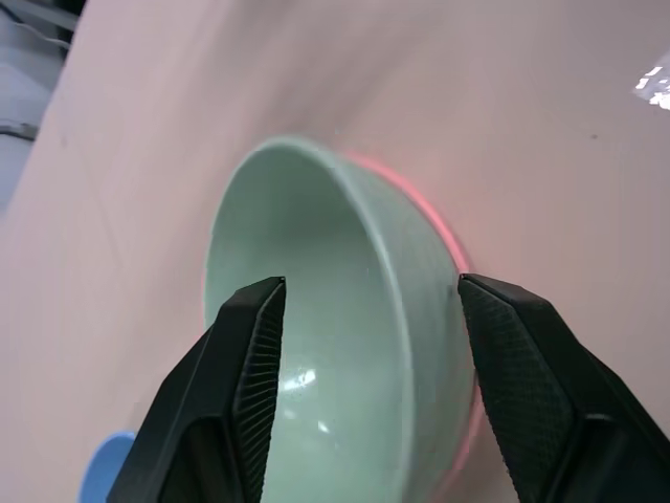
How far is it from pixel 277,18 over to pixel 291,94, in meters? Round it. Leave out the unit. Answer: 0.06
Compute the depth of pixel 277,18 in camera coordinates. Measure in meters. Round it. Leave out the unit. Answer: 0.26
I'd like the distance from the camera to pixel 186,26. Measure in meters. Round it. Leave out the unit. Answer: 0.33
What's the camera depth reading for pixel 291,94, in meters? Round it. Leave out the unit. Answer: 0.25
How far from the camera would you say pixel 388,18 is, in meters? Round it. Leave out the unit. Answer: 0.21
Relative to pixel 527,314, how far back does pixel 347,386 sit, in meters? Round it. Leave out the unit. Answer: 0.09
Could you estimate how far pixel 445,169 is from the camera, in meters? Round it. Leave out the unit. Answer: 0.18
